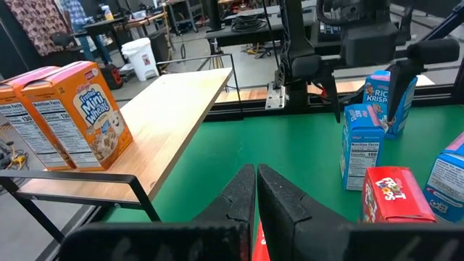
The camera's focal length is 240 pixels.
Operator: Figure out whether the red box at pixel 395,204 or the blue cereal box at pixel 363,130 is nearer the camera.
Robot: The red box.
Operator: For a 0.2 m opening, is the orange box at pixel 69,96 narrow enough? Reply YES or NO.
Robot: YES.
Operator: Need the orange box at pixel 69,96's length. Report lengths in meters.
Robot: 0.125 m.
